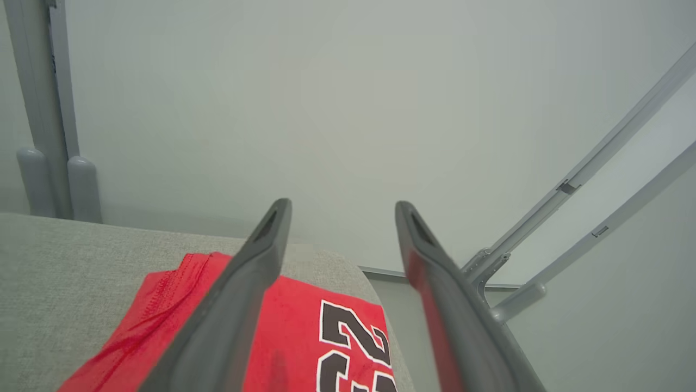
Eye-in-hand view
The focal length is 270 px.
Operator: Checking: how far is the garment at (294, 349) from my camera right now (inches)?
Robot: 7.7 inches
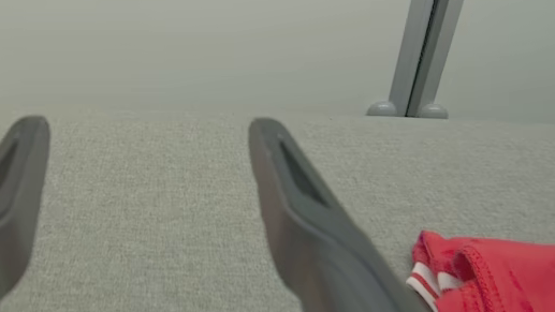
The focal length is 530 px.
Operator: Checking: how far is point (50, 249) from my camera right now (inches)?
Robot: 11.0 inches
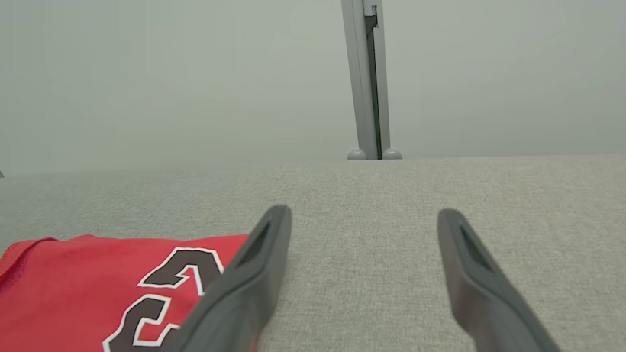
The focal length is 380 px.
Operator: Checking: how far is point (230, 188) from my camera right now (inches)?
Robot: 16.4 inches
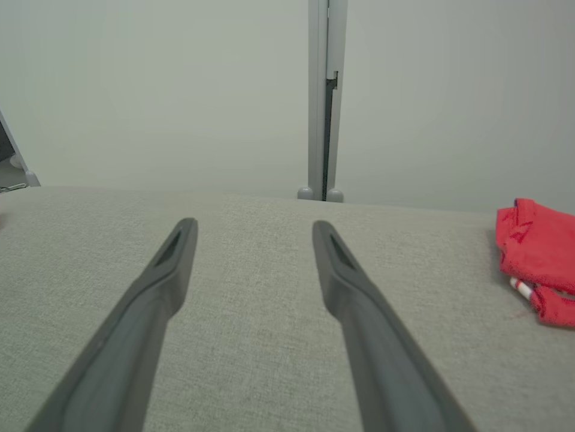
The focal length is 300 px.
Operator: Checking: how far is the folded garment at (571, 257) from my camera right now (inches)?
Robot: 10.8 inches
